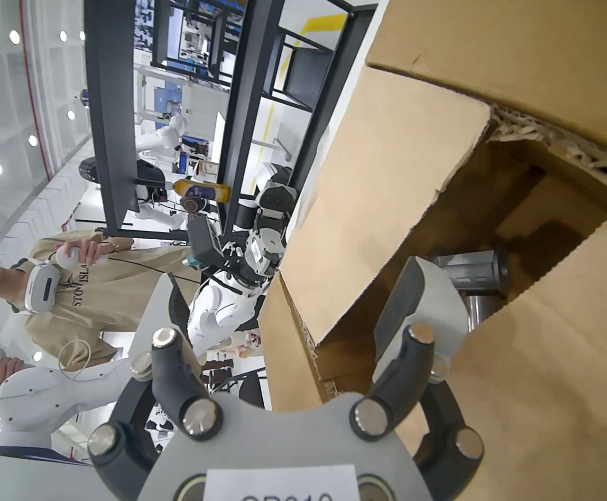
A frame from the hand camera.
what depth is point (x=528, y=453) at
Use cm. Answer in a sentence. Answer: The distance between the lens and point (x=528, y=453) is 7.8 cm.
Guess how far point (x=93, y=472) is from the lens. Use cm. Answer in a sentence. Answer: Looking through the camera, point (x=93, y=472) is about 34.5 cm away.
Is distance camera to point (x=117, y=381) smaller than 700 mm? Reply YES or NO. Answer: YES
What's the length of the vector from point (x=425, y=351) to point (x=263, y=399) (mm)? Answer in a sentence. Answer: Measured point to point, point (x=425, y=351) and point (x=263, y=399) are 1701 mm apart.
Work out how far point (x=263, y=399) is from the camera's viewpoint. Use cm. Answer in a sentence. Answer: From the lens, point (x=263, y=399) is about 146.8 cm away.
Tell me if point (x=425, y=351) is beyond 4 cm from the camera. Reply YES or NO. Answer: YES
